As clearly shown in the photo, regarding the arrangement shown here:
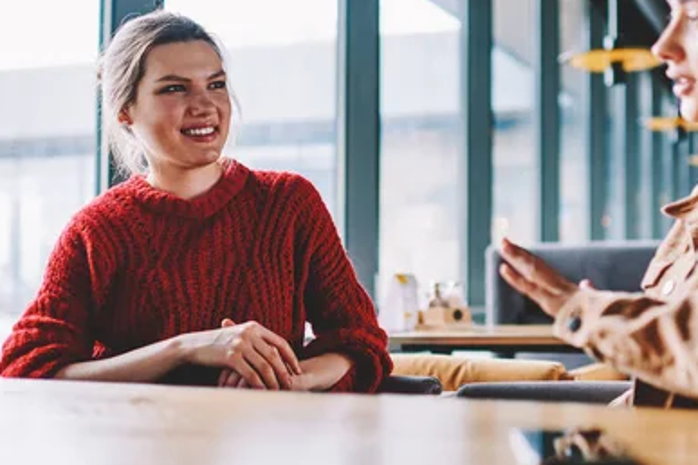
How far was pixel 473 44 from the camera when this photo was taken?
5.84 m

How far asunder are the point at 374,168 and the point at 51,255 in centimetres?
238

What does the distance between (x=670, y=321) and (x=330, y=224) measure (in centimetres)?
121

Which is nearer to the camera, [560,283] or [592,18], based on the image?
[560,283]

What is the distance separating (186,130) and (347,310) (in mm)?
507

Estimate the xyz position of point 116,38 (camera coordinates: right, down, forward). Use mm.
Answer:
(-518, -433, 2245)

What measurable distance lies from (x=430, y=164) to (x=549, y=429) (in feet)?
16.1

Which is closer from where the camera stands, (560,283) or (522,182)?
(560,283)

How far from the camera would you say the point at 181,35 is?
2.17 m

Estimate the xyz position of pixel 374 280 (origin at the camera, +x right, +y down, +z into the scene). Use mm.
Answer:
(112, 210, 4307)

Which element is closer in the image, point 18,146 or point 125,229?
point 125,229

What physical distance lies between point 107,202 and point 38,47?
834 mm

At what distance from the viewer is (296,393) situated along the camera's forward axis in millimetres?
1312

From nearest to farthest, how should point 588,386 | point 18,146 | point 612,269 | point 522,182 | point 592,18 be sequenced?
1. point 588,386
2. point 18,146
3. point 612,269
4. point 522,182
5. point 592,18

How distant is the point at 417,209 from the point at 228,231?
3.46m

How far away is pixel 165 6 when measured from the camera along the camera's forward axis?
2.99m

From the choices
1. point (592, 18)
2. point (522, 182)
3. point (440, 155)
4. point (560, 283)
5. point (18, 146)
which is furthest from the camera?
point (592, 18)

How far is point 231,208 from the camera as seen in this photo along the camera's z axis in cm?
210

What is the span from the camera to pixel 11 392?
55.2 inches

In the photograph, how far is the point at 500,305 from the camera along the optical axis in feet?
13.5

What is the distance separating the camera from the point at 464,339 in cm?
304

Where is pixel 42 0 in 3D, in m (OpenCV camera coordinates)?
(-0.81, -0.62, 2.69)

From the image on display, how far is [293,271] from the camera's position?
211 centimetres
